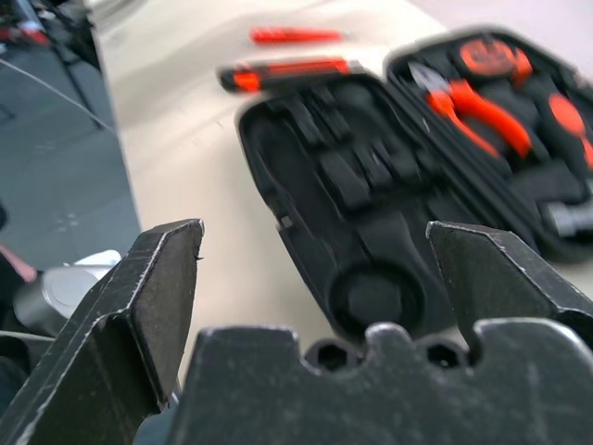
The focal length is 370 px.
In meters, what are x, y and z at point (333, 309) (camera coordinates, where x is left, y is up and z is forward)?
(-0.024, -0.054, 0.223)

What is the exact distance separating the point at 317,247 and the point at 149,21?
0.472m

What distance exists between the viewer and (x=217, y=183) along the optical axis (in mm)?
326

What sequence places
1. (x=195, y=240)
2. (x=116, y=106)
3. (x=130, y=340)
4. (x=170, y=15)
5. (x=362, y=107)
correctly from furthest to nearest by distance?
1. (x=170, y=15)
2. (x=116, y=106)
3. (x=362, y=107)
4. (x=195, y=240)
5. (x=130, y=340)

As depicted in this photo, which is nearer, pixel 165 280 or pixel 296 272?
pixel 165 280

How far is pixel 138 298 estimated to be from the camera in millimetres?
61

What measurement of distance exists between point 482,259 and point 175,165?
31.3 centimetres

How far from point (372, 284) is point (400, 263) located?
2.2 cm

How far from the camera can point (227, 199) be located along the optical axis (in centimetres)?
31.4

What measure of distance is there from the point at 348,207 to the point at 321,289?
7.0cm

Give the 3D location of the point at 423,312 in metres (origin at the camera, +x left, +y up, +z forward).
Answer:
(-0.076, -0.054, 0.214)

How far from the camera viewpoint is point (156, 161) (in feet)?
1.156

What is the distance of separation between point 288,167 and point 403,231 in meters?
0.111

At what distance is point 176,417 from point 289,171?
272 mm

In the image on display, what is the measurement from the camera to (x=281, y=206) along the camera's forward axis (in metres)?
0.270

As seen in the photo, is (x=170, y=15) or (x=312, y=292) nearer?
(x=312, y=292)

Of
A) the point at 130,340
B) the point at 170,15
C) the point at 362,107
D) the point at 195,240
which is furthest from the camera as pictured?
the point at 170,15

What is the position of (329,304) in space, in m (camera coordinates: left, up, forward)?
(-0.022, -0.051, 0.224)

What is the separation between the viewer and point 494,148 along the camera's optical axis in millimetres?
285

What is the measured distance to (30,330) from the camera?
384 millimetres

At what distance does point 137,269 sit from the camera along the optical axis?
0.066m

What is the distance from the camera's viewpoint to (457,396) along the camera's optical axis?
4.3 centimetres

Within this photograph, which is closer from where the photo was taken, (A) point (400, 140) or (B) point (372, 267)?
(B) point (372, 267)
